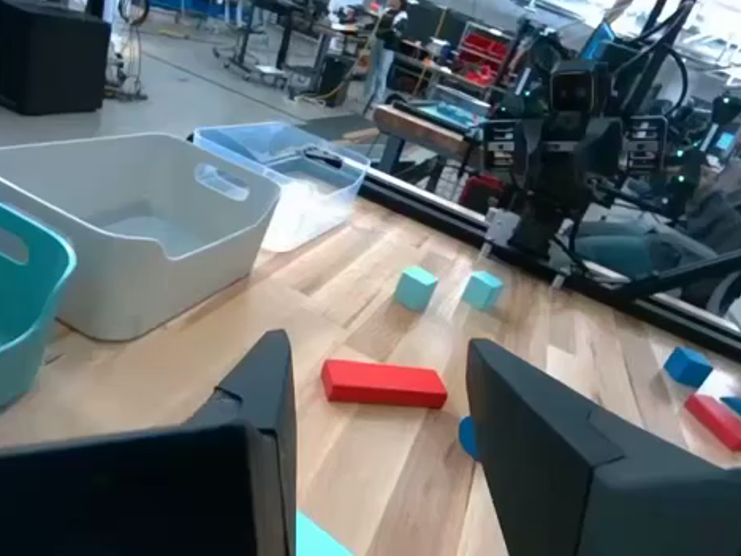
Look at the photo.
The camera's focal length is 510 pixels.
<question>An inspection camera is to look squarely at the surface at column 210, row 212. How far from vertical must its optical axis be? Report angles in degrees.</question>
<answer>~81 deg</answer>
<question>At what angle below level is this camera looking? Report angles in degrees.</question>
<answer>~25 deg</answer>
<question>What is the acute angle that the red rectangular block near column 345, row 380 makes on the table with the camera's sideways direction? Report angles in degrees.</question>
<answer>~13 deg</answer>
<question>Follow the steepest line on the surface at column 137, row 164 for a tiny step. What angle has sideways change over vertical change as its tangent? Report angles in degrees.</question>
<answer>~4 deg</answer>
